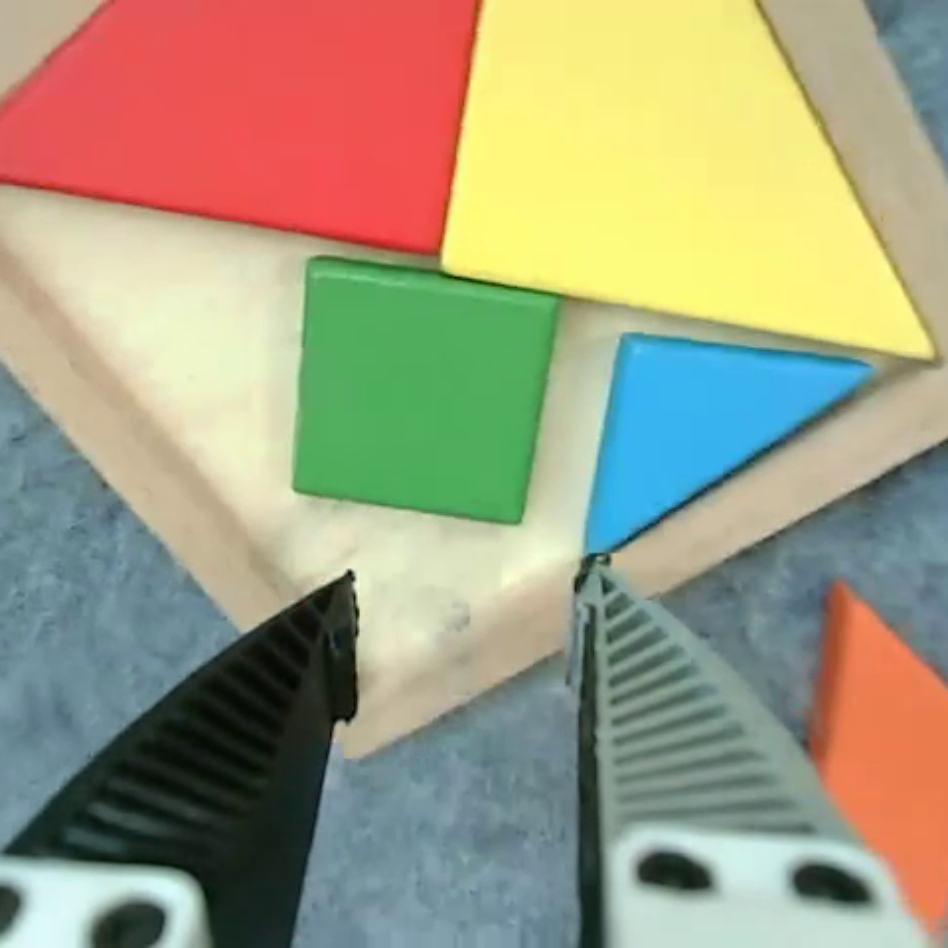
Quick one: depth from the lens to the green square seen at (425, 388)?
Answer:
About 13 cm from the camera.
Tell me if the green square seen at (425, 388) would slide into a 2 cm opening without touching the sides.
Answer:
no
